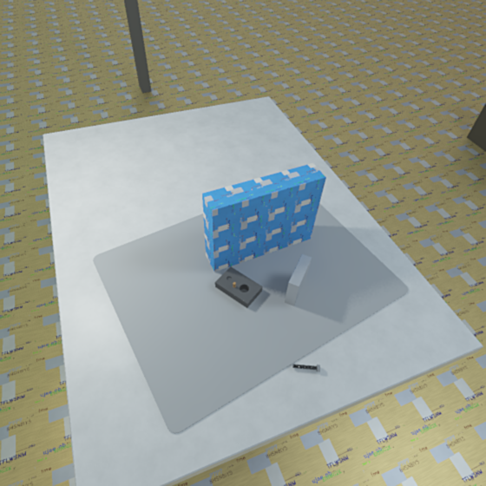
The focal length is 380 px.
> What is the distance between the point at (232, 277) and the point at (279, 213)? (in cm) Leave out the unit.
16
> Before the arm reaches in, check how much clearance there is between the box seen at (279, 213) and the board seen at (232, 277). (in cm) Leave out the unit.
1
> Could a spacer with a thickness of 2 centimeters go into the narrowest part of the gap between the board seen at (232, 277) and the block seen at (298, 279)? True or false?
True.
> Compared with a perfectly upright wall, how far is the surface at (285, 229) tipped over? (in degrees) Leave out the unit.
0
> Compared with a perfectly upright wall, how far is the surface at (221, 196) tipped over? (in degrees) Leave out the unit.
90
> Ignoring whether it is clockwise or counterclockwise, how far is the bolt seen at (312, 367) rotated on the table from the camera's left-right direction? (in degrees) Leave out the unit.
4
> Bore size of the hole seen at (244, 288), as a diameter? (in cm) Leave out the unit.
2
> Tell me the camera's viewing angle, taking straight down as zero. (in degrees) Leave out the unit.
41
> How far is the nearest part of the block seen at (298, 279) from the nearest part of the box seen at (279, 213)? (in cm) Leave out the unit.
8
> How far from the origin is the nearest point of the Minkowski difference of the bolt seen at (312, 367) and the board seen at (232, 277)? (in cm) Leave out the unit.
14
